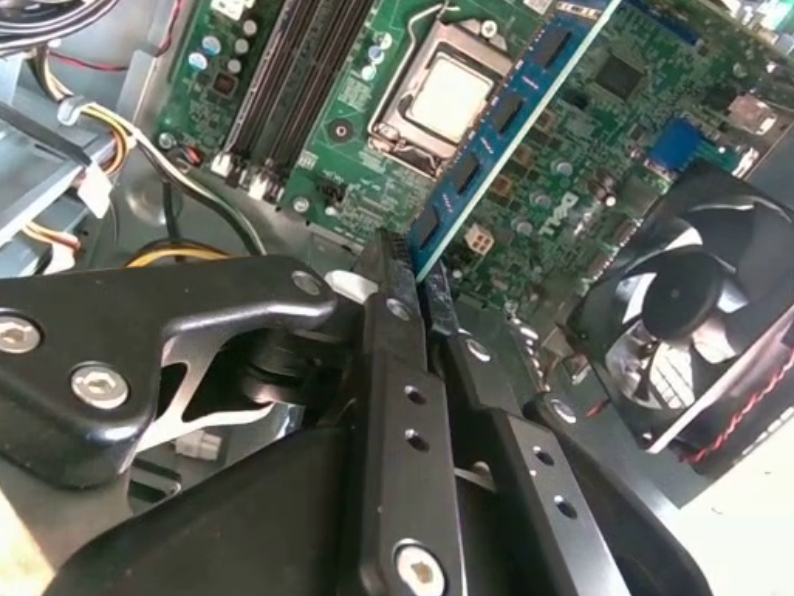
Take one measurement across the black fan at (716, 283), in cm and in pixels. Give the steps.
Physical size ≈ 9.3 cm
Edge pixels: (619, 409), (778, 205)
Size in the image = √((778 − 619)² + (409 − 205)²) = 259 px
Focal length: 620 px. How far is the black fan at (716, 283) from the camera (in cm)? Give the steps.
Distance from the camera = focal length × physical size ÷ size in the image = 620 × 9.3 ÷ 259 = 22.3 cm
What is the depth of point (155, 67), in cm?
28.7
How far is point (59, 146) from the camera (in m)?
0.235
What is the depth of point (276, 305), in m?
0.106
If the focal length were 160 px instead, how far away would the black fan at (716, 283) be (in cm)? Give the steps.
Distance from the camera = focal length × physical size ÷ size in the image = 160 × 9.3 ÷ 259 = 5.7 cm
